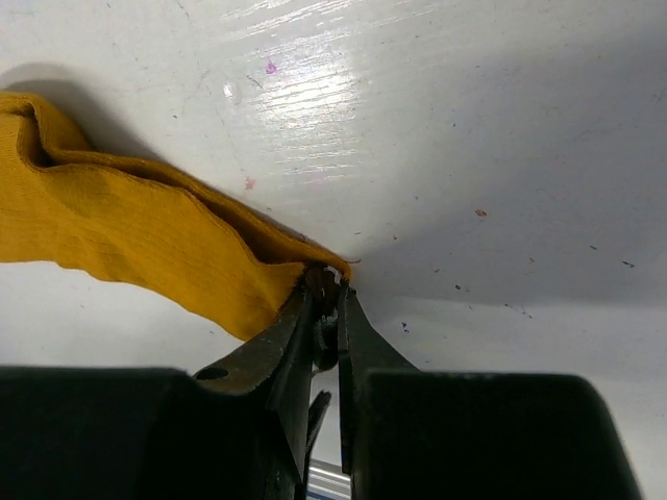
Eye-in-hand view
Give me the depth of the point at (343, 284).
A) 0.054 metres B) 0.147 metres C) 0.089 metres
B) 0.147 metres

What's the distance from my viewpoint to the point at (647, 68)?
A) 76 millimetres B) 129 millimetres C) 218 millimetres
A) 76 millimetres

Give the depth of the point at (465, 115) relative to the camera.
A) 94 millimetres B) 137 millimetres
A) 94 millimetres

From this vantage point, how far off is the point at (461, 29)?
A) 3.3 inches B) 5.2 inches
A) 3.3 inches

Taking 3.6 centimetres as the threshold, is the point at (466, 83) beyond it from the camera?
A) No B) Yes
B) Yes

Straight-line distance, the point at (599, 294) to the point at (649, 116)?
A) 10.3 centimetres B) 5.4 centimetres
B) 5.4 centimetres

